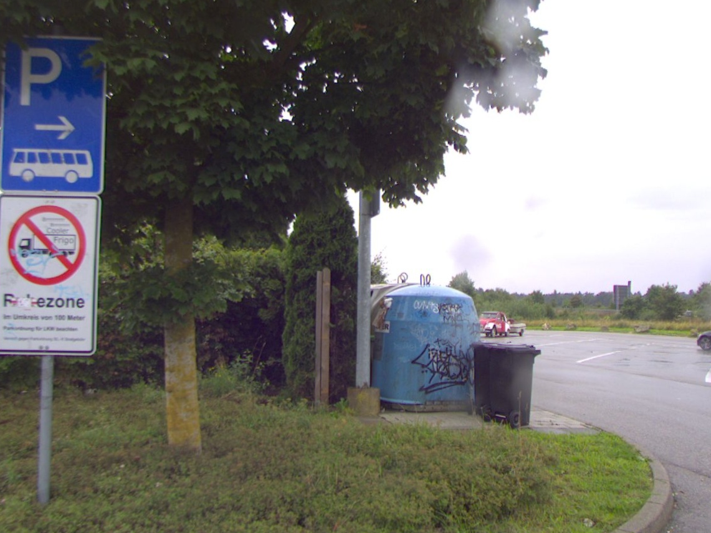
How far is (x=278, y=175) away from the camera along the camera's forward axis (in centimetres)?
419

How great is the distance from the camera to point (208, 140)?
12.5 ft

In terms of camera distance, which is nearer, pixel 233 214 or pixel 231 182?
pixel 231 182

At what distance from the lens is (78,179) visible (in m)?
3.59

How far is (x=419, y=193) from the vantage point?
568 centimetres

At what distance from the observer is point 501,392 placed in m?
7.12

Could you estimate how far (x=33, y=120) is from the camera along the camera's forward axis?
3.58 meters

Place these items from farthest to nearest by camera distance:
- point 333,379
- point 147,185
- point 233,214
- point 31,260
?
point 333,379
point 233,214
point 147,185
point 31,260

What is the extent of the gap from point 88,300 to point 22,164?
845 mm

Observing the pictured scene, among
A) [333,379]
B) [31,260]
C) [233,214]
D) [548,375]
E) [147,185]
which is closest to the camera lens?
[31,260]

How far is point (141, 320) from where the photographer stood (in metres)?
4.17

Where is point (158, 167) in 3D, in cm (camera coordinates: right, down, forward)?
(-125, -60, 393)

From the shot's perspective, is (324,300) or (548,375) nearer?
(324,300)

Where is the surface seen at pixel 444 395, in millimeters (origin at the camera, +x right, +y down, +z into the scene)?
(1152, 1612, 7954)

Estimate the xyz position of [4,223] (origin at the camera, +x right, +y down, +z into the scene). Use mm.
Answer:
(-2020, -235, 3535)

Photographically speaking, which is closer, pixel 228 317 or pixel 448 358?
pixel 448 358

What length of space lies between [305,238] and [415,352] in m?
2.09

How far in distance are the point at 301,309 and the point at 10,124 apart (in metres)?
5.05

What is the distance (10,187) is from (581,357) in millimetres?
18913

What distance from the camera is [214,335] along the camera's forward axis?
924 cm

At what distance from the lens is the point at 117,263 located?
511cm

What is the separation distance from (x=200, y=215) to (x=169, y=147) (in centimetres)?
107

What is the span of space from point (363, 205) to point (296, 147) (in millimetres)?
4039
